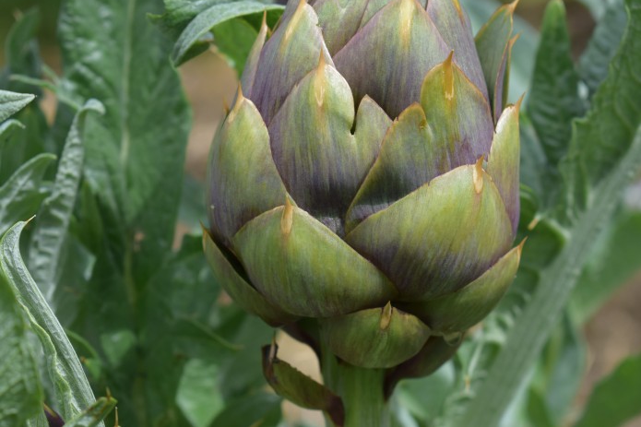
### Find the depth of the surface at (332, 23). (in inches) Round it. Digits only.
15

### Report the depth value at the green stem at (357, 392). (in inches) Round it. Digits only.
16

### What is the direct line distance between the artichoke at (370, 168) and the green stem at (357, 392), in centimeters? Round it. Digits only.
7

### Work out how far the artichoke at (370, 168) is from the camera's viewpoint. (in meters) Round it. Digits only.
0.37

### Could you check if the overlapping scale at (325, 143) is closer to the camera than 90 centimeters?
yep

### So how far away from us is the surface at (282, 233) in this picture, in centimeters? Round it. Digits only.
36

